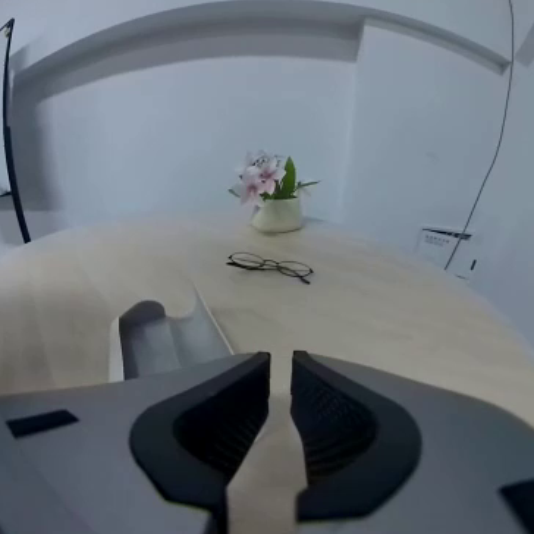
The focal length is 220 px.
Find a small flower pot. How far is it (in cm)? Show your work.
Position in the image: (279, 216)
Edge pixels: (251, 219), (302, 213)
Span in pixels = sqrt((302 - 251)^2 + (219 - 213)^2) = 51 px
True span ≈ 12.5 cm
Depth = focal length * true span / span in pixels = 220 * 12.5 / 51 = 53.9 cm
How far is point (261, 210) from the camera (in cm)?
49.5
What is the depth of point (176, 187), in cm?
97.4
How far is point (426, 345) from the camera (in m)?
0.211
